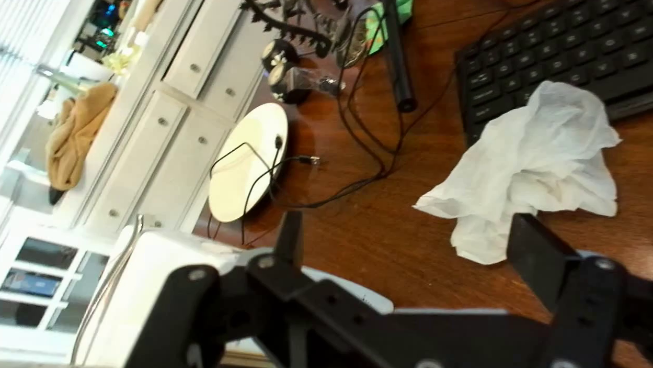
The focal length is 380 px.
what depth is the wooden table near (x=368, y=239) at
Round it.
About 43 cm.
depth from camera for the cream plate near (x=240, y=166)
Round it.
About 68 cm.
Could you check which is nearer to the camera, the surface at (x=376, y=153) or the black keyboard near (x=559, y=62)?
The black keyboard near (x=559, y=62).
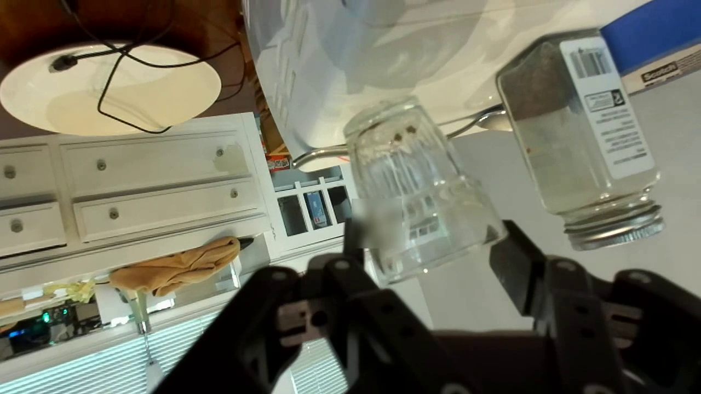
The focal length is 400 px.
what depth is the blue tape roll near (x=657, y=34) at
Round it.
About 19 cm.
depth from camera for the jar near (x=569, y=120)
Round it.
About 19 cm.
Could you check which is nearer to the camera, the surface at (x=547, y=253) or the surface at (x=674, y=167)?
The surface at (x=674, y=167).
